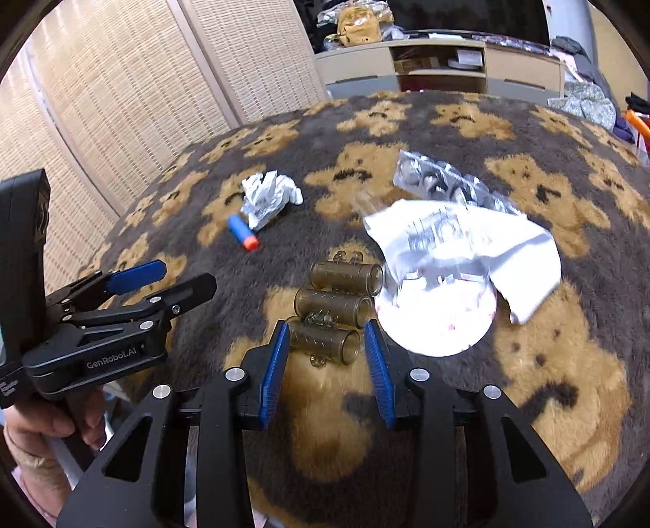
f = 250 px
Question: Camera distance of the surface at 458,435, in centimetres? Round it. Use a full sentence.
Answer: From the viewpoint of this photo, the surface at 458,435 is 8 centimetres away.

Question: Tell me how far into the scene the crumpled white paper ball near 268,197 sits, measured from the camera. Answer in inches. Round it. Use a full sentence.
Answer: Along the camera's viewing axis, the crumpled white paper ball near 268,197 is 8 inches out.

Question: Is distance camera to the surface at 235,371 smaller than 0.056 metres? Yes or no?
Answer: no

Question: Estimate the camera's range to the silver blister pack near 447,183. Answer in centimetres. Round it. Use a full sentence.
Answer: The silver blister pack near 447,183 sits 15 centimetres from the camera.

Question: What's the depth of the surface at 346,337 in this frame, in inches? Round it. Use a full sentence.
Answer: Along the camera's viewing axis, the surface at 346,337 is 5 inches out.

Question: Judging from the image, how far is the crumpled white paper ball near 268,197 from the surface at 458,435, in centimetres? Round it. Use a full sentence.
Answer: The direct distance between the crumpled white paper ball near 268,197 and the surface at 458,435 works out to 20 centimetres.

